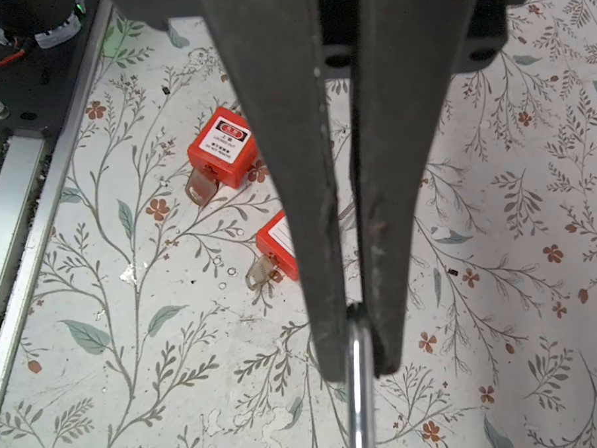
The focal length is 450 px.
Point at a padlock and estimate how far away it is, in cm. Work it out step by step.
Location: (223, 150)
Edge pixels: (193, 142), (244, 179)
Apparent size = √((244 − 193)² + (179 − 142)²) = 63 px
Actual size ≈ 4.3 cm
Depth = focal length × actual size ÷ apparent size = 450 × 4.3 ÷ 63 = 30.7 cm
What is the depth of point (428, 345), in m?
0.325
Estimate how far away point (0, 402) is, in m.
0.266
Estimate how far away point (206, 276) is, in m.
0.313
